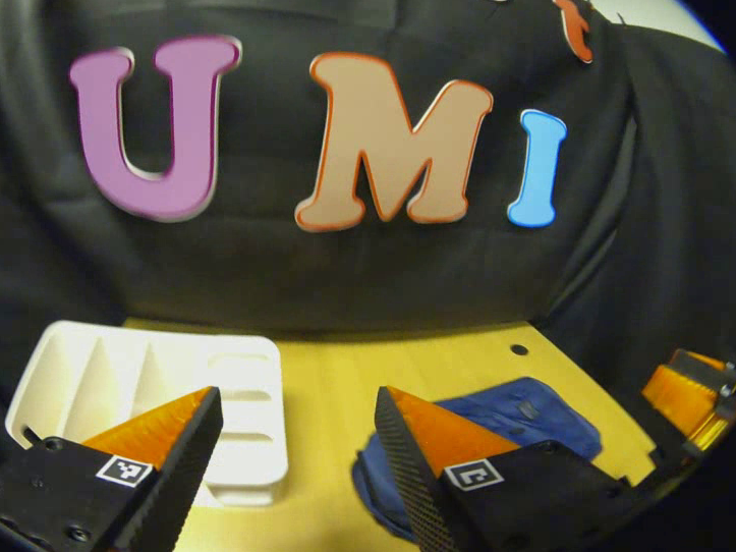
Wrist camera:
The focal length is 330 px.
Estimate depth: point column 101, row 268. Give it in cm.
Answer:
46.5 cm
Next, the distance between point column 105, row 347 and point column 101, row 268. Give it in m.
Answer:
0.228 m
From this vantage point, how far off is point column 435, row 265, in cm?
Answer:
63.0 cm
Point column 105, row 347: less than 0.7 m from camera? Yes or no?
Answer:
yes
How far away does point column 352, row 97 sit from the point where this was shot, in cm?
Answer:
38.7 cm
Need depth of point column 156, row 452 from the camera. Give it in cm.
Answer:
7.3 cm
